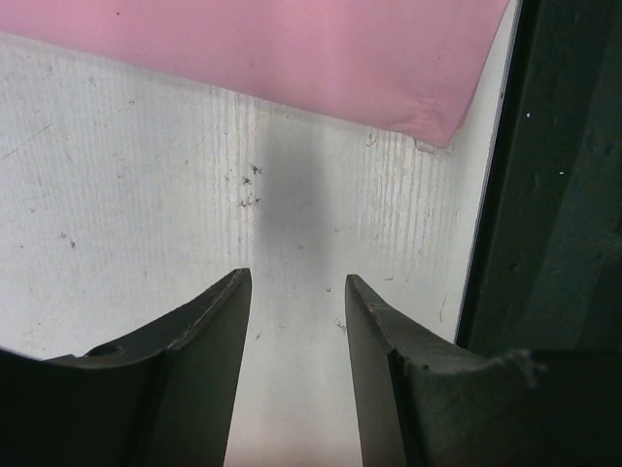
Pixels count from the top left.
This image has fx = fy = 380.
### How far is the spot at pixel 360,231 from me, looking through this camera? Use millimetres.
approximately 198 mm

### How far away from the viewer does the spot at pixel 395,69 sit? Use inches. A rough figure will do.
approximately 7 in

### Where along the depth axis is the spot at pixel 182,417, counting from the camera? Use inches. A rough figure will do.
approximately 3 in

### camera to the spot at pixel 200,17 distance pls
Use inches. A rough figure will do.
approximately 7 in

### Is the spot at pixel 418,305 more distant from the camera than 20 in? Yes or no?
no

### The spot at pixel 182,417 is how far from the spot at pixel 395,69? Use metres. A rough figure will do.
approximately 0.16 m

